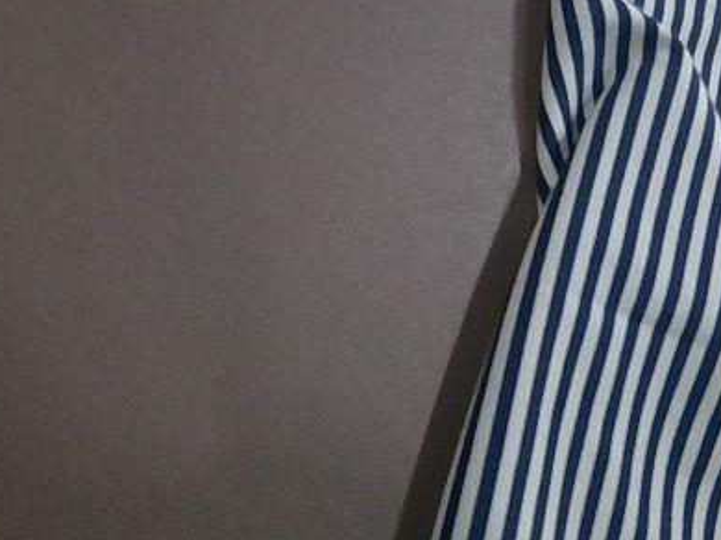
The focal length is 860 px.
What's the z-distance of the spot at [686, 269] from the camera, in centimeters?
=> 19.5 cm.
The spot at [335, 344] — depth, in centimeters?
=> 17.6 cm.
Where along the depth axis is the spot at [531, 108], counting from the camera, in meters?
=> 0.208 m.
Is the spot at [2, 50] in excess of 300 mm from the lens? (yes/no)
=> No.
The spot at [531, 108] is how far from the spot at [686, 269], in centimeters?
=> 5.4 cm.
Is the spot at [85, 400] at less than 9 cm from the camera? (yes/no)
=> No.
